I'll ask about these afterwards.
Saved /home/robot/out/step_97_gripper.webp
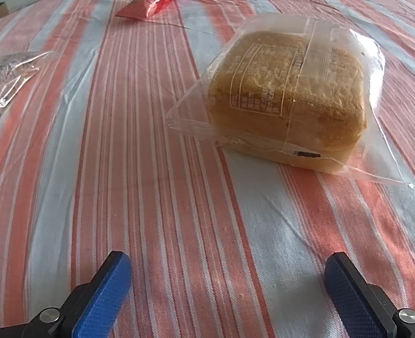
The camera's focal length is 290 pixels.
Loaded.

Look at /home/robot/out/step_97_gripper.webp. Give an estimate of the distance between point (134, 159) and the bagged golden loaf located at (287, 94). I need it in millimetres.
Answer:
89
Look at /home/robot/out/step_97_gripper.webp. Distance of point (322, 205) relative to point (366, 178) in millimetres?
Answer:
33
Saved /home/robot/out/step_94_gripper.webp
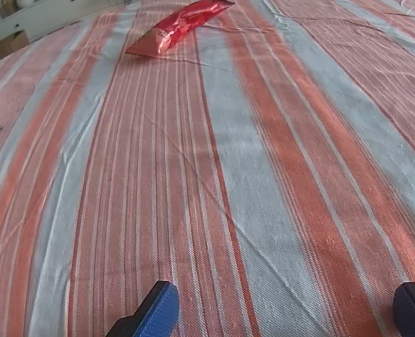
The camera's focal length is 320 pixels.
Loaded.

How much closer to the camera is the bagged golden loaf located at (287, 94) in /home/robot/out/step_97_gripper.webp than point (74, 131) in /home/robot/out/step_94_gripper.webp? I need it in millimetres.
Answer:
112
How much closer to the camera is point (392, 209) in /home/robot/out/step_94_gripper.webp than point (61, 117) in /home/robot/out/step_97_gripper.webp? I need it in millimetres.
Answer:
60
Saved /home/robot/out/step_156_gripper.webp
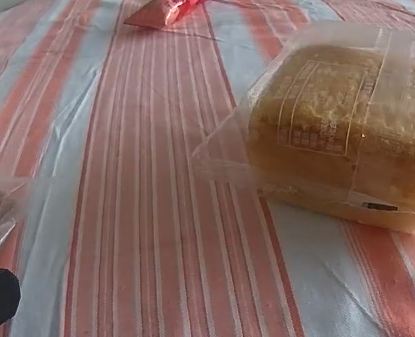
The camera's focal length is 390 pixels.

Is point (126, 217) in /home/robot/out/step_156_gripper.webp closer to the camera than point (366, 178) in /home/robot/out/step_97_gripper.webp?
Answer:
nope
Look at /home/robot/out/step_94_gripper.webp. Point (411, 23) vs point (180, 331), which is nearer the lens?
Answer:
point (180, 331)
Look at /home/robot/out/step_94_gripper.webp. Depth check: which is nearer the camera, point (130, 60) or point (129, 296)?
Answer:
point (129, 296)
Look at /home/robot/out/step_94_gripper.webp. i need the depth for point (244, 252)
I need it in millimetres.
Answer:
129
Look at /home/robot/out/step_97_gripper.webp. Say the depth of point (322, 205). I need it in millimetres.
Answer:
131
